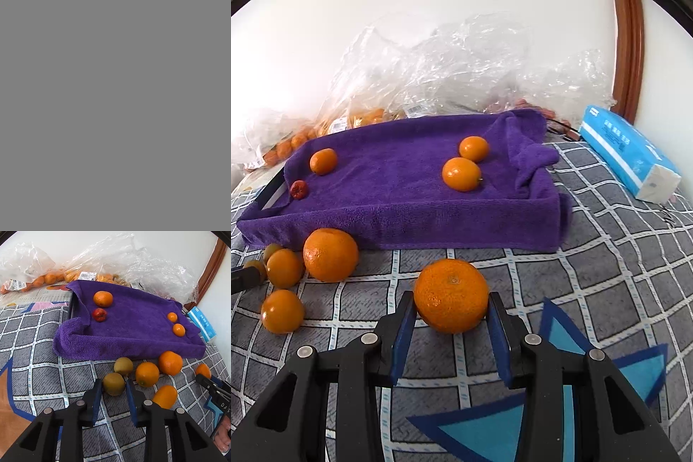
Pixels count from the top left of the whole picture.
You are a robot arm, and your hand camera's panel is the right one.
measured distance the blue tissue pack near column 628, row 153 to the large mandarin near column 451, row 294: 26.0 cm
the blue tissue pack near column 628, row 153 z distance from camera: 19.4 cm
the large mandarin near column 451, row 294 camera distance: 9.7 cm
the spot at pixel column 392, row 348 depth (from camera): 6.6 cm
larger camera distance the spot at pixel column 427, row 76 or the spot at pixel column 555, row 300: the spot at pixel column 427, row 76
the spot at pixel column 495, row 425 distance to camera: 7.7 cm
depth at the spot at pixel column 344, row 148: 28.8 cm
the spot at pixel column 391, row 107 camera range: 31.3 cm
